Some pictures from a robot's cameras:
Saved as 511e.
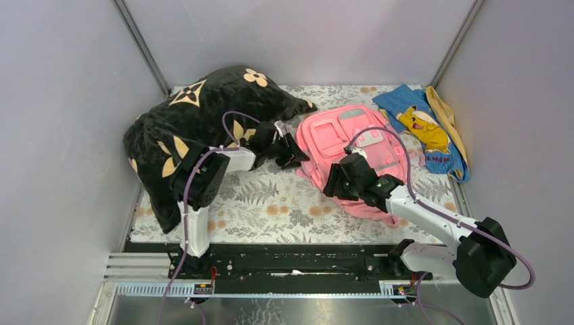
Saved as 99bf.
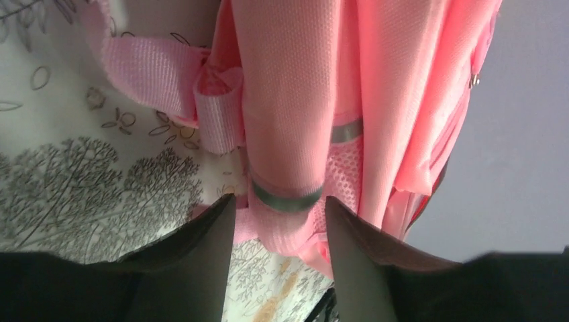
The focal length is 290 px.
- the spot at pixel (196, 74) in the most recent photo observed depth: 10.7 cm
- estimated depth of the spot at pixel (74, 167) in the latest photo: 10.1 cm
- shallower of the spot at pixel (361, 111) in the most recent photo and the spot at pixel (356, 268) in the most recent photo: The spot at pixel (356, 268) in the most recent photo
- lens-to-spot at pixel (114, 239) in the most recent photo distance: 12.2 cm
